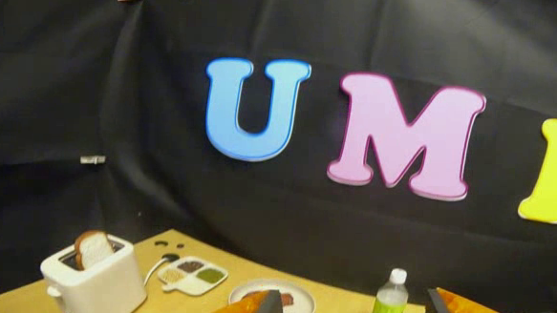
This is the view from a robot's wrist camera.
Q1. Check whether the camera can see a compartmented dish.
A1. Yes.

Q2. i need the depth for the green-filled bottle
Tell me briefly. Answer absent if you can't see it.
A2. Approximately 50.7 cm.

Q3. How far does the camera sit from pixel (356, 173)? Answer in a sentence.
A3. It's about 78.1 cm away.

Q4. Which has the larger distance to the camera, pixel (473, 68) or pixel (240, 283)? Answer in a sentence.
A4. Pixel (240, 283) is the farther one.

